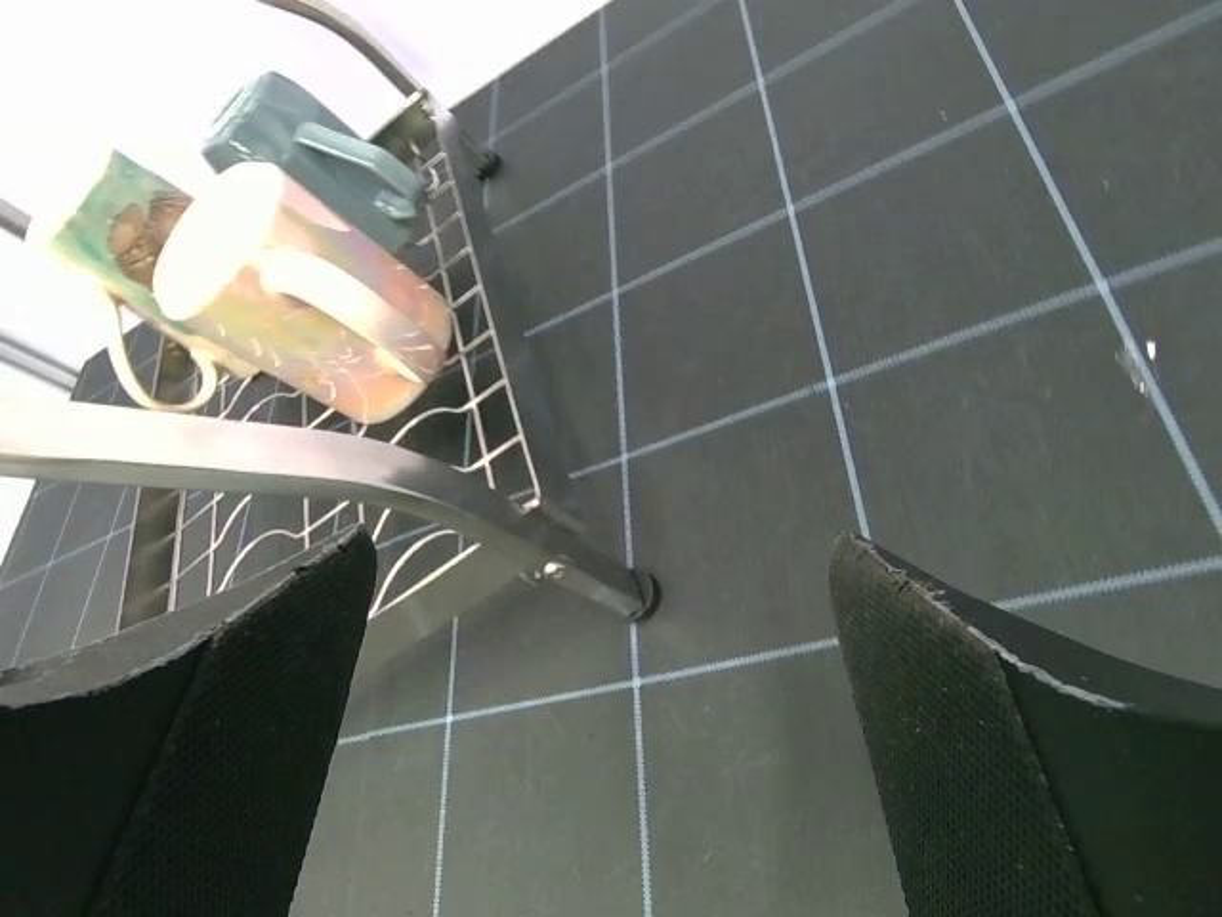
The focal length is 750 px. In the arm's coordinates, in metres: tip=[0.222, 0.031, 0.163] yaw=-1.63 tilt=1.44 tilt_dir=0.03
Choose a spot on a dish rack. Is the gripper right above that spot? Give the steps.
Dish rack: pixel (455, 486)
Going straight down, the gripper lands at: (852, 701)
Offset right in the picture ≈ -0.080 m
Offset up in the picture ≈ 0.052 m
Picture right, in the arm's axes = (cos(yaw), sin(yaw)) = (cos(-1.63), sin(-1.63)) = (-0.059, -0.998)
Picture up, in the arm's axes = (-sin(yaw), cos(yaw)) = (0.998, -0.059)
Move = offset right · picture right + offset up · picture up = -0.080 · (-0.059, -0.998) + 0.052 · (0.998, -0.059) = (0.057, 0.077) m
Target = tip + move = (0.222, 0.031) + (0.057, 0.077) = (0.279, 0.108) m
Distance to move = √(0.057² + 0.077²) = 0.096 m
Lined up (within 0.02 m)? 0.096 ≥ 0.02, so no
